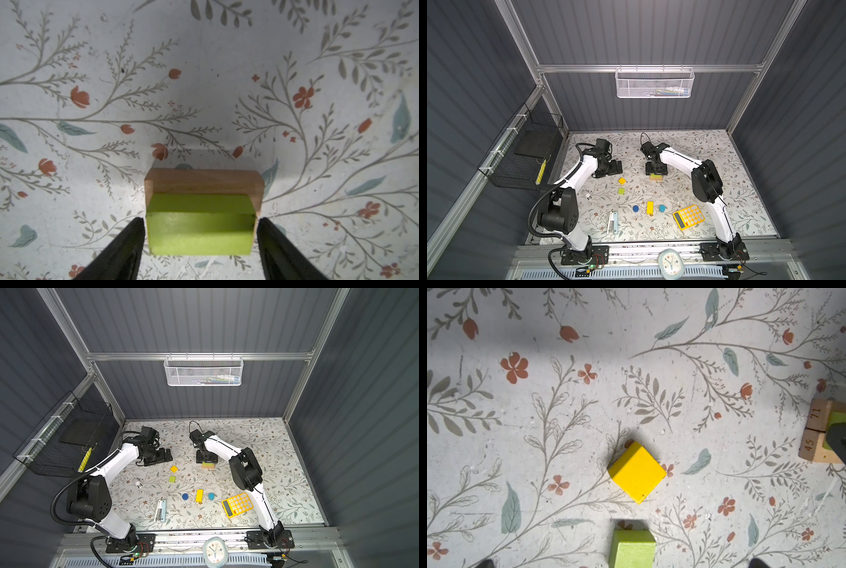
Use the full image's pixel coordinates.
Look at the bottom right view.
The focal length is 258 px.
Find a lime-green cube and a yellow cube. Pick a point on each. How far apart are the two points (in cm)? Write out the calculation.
Lime-green cube: at (631, 553), depth ≈ 19.2 cm
Yellow cube: at (636, 471), depth ≈ 18.1 cm
Offset across the image ≈ 5.9 cm
Depth offset = 19.2 - 18.1 = 1.1 cm
Total distance = sqrt(offset across the image^2 + depth offset^2) = sqrt(5.9^2 + 1.1^2) = 6.0 cm
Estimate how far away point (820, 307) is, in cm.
21.2
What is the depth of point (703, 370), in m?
0.196
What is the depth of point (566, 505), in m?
0.188
